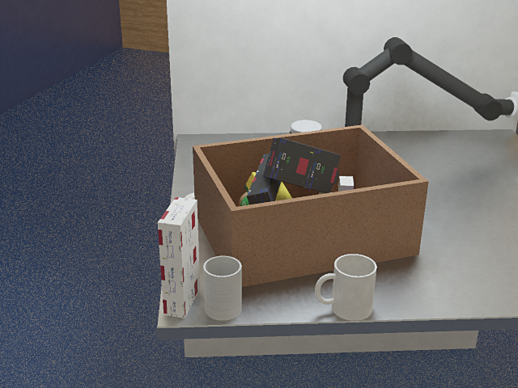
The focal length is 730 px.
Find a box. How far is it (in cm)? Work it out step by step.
Pixel: (179, 256)
Edges: (176, 197), (181, 317)
Size in pixels = √((181 - 176)² + (317 - 197)²) = 120 px
Real size ≈ 21.5 cm
Depth = focal length × real size / size in pixels = 730 × 21.5 / 120 = 130.8 cm
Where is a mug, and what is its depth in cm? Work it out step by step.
Pixel: (350, 288)
Edges: (341, 317), (348, 255)
Size in pixels = √((348 - 341)² + (317 - 255)²) = 62 px
Real size ≈ 11.4 cm
Depth = focal length × real size / size in pixels = 730 × 11.4 / 62 = 134.2 cm
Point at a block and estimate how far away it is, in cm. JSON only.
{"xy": [346, 183], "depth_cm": 153.8}
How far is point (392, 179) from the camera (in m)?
1.546
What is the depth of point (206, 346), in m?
2.408
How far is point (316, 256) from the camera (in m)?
1.423
